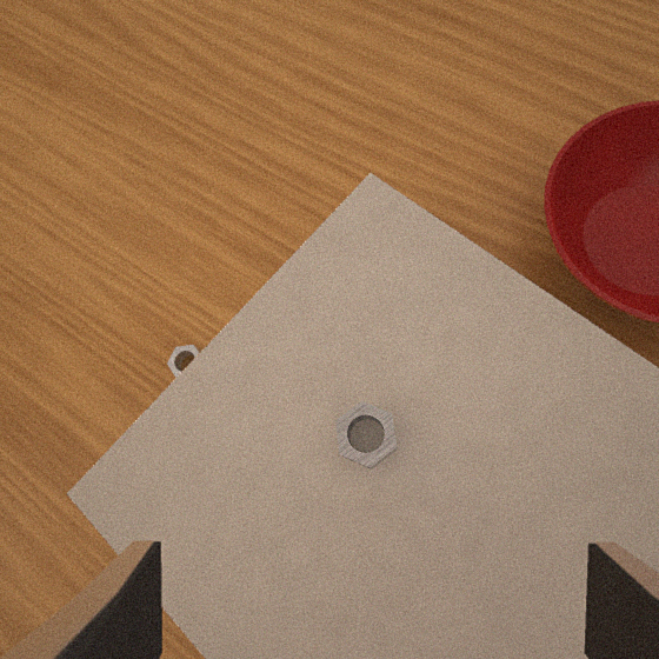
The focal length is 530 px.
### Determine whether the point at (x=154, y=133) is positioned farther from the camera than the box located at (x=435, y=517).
yes

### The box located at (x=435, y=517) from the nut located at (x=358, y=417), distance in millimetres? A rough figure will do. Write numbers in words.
fifty-five millimetres

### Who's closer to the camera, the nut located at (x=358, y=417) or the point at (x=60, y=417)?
the nut located at (x=358, y=417)

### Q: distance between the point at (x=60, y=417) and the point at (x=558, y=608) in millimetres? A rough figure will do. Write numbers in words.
two hundred eighty-eight millimetres

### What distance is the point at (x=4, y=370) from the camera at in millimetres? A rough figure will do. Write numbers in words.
three hundred thirty-nine millimetres

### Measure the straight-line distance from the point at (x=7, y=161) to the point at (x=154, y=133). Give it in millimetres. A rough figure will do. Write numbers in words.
one hundred fifteen millimetres

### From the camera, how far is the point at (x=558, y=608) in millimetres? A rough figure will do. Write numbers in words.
two hundred fifteen millimetres

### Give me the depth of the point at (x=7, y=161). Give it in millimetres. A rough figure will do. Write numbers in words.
three hundred ninety-three millimetres

